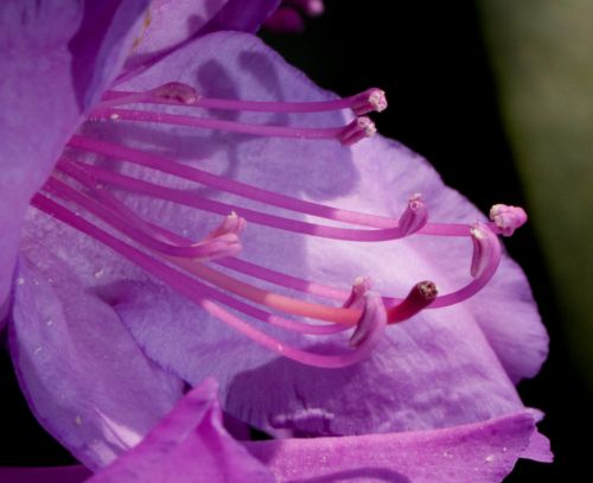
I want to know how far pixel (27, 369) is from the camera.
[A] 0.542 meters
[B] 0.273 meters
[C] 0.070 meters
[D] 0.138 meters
[D]
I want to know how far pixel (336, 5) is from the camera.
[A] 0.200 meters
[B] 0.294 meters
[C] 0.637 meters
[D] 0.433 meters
[A]
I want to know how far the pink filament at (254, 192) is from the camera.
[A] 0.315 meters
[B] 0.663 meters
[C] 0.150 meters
[C]
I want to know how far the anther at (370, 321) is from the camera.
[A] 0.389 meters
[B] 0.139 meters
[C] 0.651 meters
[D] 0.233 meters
[B]
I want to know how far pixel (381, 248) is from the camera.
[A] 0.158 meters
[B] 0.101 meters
[A]
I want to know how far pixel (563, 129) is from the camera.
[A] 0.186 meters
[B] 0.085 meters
[A]
